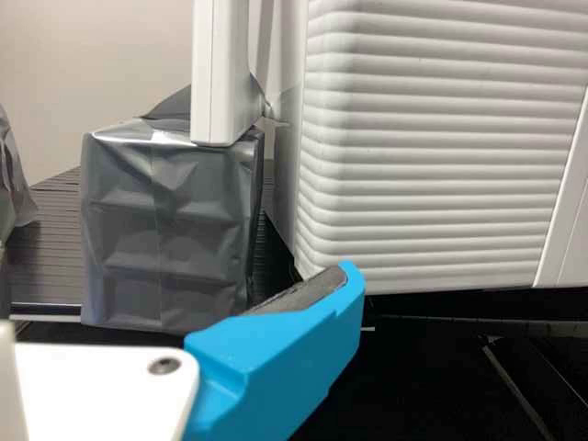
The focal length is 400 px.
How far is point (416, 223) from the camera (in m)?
0.196
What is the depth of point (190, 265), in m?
0.219
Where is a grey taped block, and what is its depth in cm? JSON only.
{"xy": [166, 231], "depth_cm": 21.1}
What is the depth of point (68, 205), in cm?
45.4
